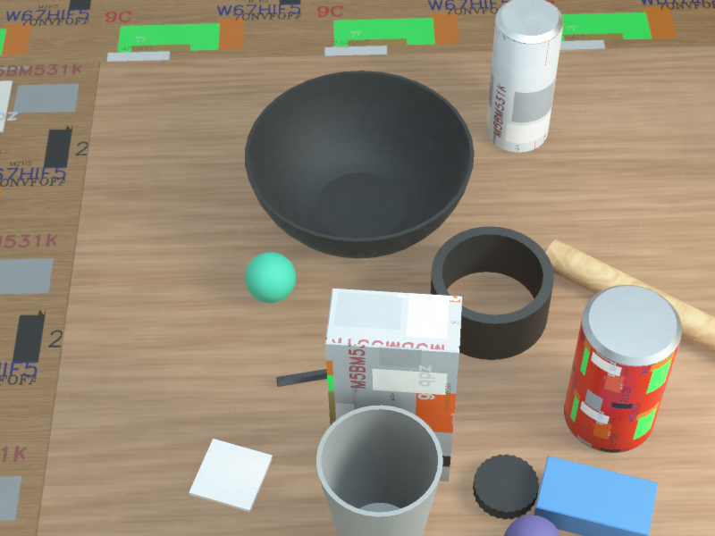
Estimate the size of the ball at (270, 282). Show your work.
True size ≈ 3.8 cm
Opposite edges: (270, 252), (270, 302)
Apparent size = 302 − 252 = 50 px
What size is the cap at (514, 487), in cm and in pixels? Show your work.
True size ≈ 4.4 cm
Opposite edges: (474, 482), (537, 491)
Apparent size = √((537 − 474)² + (491 − 482)²) = 64 px
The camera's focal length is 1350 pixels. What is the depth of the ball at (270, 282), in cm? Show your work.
Depth = focal length × true size ÷ apparent size = 1350 × 3.8 ÷ 50 = 102.6 cm
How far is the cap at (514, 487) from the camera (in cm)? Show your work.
Depth = focal length × true size ÷ apparent size = 1350 × 4.4 ÷ 64 = 92.8 cm
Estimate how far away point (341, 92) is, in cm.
112.7
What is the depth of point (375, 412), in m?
0.875
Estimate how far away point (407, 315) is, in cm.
84.9
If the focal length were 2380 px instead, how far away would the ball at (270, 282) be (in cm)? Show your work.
Depth = focal length × true size ÷ apparent size = 2380 × 3.8 ÷ 50 = 180.9 cm
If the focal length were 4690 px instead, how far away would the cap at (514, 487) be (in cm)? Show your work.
Depth = focal length × true size ÷ apparent size = 4690 × 4.4 ÷ 64 = 322.4 cm
